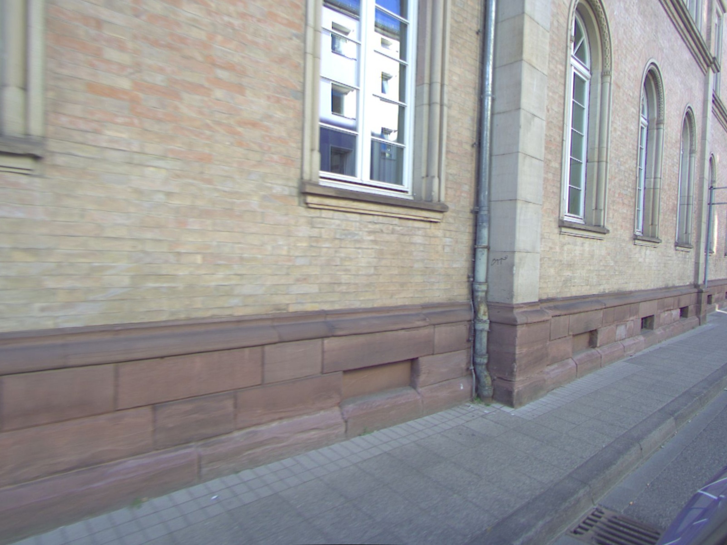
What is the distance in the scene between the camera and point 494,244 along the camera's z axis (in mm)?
4478

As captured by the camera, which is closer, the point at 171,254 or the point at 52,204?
the point at 52,204

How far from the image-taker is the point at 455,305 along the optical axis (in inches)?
171

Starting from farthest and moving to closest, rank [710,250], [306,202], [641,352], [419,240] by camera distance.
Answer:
[710,250] > [641,352] > [419,240] > [306,202]

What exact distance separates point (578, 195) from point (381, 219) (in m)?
3.97

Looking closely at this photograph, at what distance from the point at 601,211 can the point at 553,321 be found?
84.0 inches

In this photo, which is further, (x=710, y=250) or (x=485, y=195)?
(x=710, y=250)

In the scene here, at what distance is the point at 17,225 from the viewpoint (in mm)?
2107

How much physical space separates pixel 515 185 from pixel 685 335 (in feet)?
21.7

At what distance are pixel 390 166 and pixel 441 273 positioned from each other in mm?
1161

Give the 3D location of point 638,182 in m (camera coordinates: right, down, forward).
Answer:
(4.30, -1.36, 7.19)

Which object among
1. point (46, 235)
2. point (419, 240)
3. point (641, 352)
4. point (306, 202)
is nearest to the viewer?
point (46, 235)

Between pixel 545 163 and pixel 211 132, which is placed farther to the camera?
pixel 545 163

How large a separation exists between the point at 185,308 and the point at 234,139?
1058mm

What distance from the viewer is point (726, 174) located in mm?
14816

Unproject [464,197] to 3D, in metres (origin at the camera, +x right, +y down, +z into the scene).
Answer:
(0.97, -0.69, 4.37)

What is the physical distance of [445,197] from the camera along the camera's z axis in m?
4.18

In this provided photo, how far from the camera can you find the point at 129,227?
244 centimetres

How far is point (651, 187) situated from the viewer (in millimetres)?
8246

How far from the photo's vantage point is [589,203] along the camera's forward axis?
6263 millimetres

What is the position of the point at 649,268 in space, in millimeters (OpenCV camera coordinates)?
(4850, -67, 7828)

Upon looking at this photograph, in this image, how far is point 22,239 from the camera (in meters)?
2.12

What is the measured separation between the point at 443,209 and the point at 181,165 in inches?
93.3
